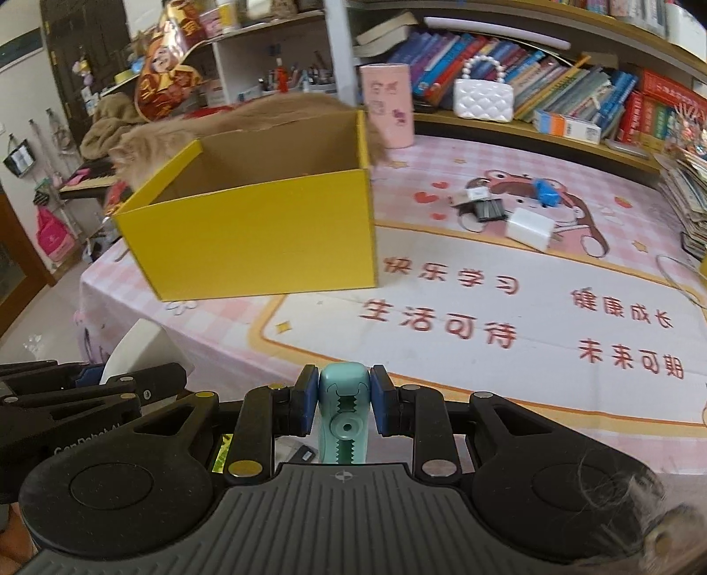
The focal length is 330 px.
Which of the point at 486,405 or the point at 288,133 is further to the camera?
the point at 288,133

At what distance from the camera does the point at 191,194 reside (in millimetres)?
393

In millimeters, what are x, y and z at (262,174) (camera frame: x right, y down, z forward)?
(-114, -171, 442)

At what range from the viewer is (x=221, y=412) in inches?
3.35

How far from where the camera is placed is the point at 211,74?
823 mm

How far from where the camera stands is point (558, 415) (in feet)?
0.63

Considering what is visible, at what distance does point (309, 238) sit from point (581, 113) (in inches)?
26.57

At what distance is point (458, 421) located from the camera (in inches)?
3.33

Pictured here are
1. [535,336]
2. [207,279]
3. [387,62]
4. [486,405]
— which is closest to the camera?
[486,405]

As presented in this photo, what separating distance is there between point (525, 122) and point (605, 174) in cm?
20.5

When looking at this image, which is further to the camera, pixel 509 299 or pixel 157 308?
pixel 157 308

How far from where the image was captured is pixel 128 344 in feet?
0.51

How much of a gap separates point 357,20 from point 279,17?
0.18 meters

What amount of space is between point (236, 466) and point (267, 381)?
21.5cm

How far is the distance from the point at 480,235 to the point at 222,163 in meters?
0.36

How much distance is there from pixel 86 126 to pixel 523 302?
256.3 cm

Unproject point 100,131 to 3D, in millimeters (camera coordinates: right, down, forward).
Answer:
(-923, -622, 895)

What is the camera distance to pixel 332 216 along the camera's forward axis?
25.4 cm

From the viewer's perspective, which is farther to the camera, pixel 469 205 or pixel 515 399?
pixel 469 205

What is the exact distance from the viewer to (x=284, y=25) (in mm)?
711

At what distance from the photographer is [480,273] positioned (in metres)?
0.31

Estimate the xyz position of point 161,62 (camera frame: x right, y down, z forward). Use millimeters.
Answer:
(-534, -683, 683)

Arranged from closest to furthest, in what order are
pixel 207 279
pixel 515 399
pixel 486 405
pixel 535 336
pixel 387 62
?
pixel 486 405
pixel 515 399
pixel 535 336
pixel 207 279
pixel 387 62
